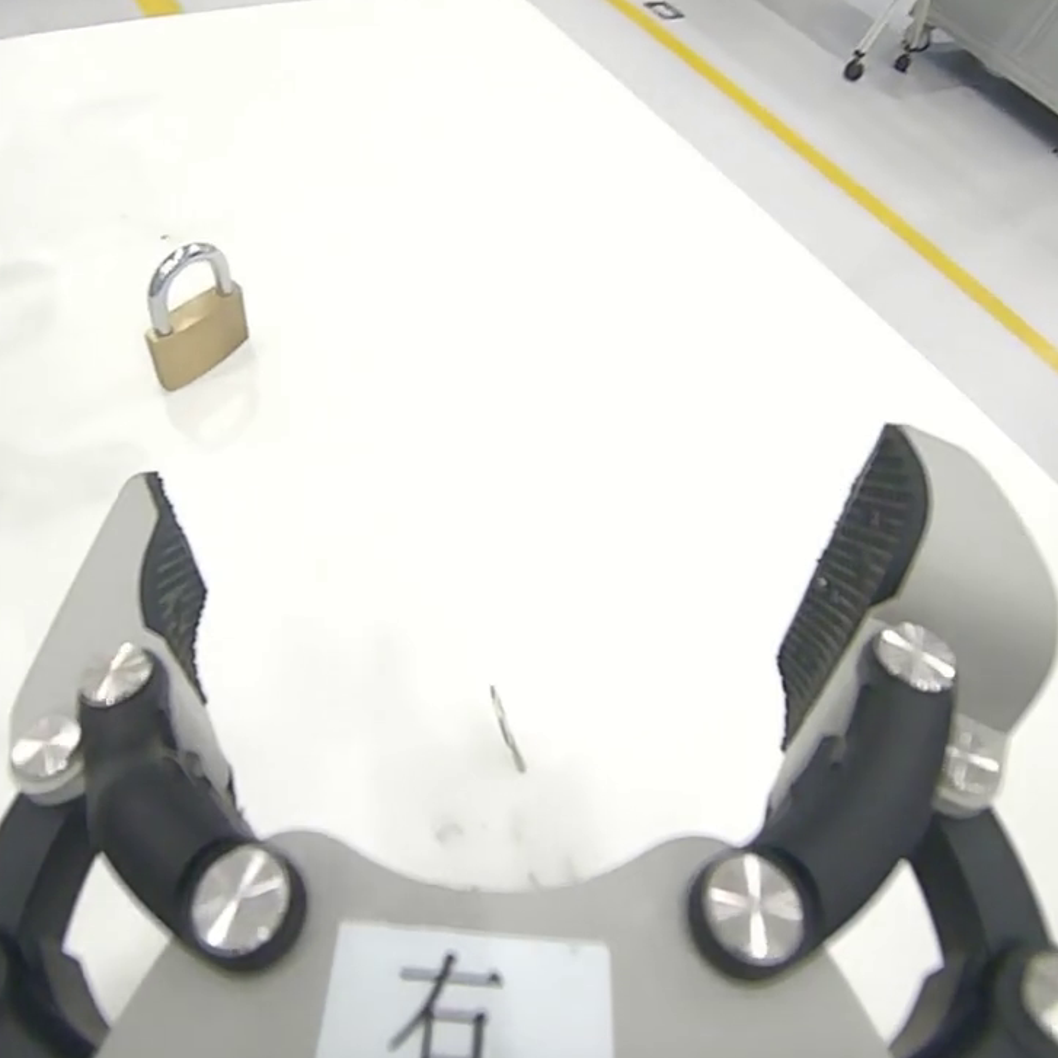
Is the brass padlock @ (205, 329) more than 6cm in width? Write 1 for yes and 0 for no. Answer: 0
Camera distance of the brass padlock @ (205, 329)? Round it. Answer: 0.29m
